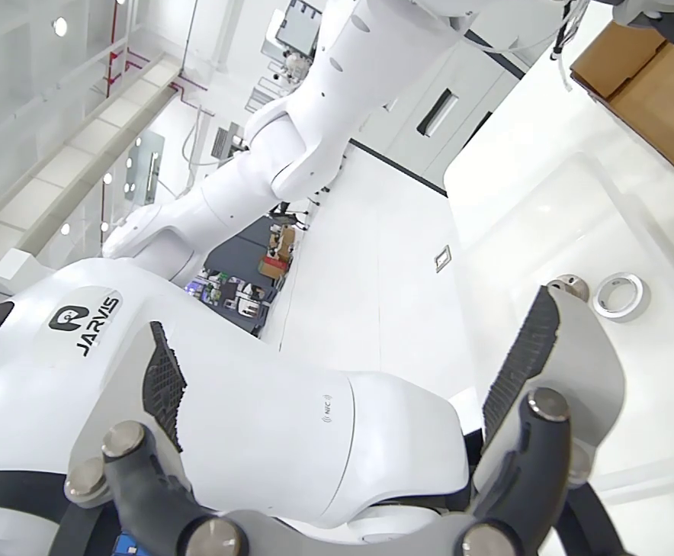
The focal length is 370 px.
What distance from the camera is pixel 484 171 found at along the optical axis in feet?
2.306

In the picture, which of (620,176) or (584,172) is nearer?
(584,172)

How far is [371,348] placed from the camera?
2510 mm

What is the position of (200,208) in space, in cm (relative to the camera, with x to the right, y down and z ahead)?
(-18.3, -9.0, 49.9)

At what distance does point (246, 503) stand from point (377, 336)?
212.6 centimetres

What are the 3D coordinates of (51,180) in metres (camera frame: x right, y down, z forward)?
(-3.589, -1.217, 4.741)

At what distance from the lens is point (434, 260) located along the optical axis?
2.134 m

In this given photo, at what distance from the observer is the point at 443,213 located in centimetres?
224.7

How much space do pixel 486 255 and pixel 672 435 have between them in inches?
14.18

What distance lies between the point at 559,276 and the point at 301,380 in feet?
1.147

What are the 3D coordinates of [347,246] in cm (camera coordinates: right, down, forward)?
(7.0, -31.2, 377.9)

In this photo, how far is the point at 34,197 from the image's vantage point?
180.24 inches

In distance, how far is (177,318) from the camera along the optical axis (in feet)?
1.408

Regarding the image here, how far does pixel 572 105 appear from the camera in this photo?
1.731 feet

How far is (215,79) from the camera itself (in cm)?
607.4

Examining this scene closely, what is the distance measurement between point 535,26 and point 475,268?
0.629m

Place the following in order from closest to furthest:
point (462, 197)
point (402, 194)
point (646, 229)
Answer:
point (646, 229)
point (462, 197)
point (402, 194)

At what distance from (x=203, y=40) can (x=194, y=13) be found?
0.347 metres

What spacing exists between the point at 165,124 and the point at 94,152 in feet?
4.247

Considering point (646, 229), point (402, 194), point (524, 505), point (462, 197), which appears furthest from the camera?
point (402, 194)

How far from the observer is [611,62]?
42.9cm

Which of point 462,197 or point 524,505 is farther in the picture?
point 462,197

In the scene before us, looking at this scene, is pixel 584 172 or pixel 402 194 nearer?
pixel 584 172
